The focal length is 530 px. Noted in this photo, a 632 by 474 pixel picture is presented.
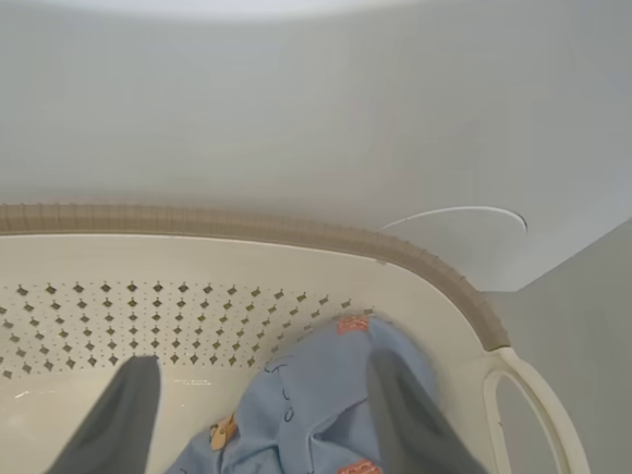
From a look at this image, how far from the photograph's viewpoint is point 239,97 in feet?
0.687

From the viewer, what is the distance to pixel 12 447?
29.4 cm

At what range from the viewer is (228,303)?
0.289 metres

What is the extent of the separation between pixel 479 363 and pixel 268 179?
13.2 centimetres

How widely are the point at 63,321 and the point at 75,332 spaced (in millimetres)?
13

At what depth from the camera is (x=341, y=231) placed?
26.2 cm

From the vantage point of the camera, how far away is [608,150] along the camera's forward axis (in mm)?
277

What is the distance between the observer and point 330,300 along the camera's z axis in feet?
0.945

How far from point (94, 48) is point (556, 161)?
0.719ft

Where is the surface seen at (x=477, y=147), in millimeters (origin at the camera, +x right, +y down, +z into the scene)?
(75, -41, 260)

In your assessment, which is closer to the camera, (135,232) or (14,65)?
(14,65)

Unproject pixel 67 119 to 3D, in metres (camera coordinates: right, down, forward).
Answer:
(-0.095, -0.045, 0.205)

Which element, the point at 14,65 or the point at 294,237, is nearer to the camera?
the point at 14,65

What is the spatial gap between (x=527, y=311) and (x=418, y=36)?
0.315m

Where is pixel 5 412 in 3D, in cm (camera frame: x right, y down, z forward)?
(-18.8, 10.6, 29.9)

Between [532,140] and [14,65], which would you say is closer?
[14,65]

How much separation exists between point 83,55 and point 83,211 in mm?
75

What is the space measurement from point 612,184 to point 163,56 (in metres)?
0.249

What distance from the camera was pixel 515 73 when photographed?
0.727 feet

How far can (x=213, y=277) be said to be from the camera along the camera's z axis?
0.270 meters

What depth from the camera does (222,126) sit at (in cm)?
22.3
